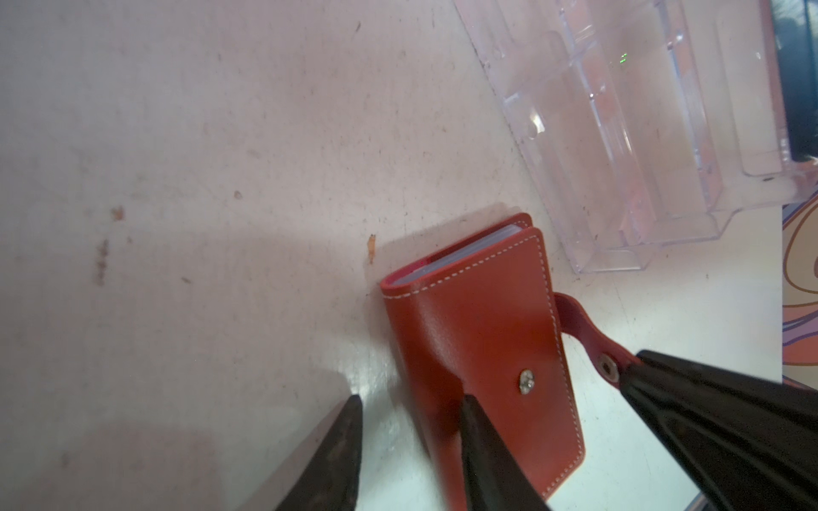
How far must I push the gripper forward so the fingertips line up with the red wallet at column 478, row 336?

Approx. 15 millimeters

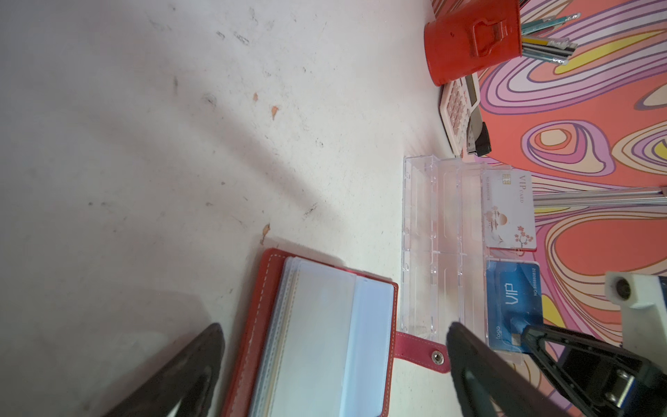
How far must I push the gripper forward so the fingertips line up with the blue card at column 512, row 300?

Approx. 121 millimeters

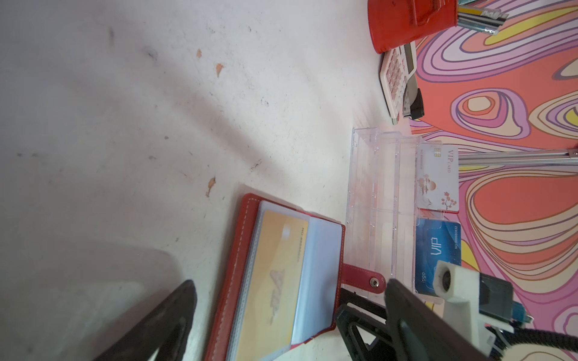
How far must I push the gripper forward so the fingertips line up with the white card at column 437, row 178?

Approx. 186 millimeters

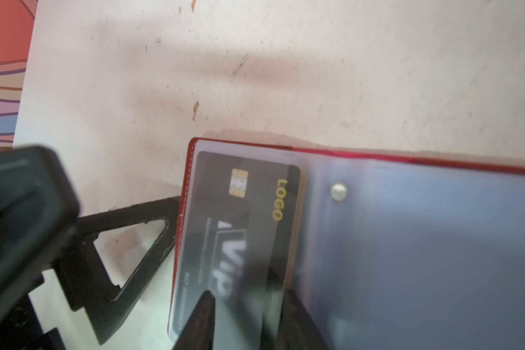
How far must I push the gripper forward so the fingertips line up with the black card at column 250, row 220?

Approx. 19 millimeters

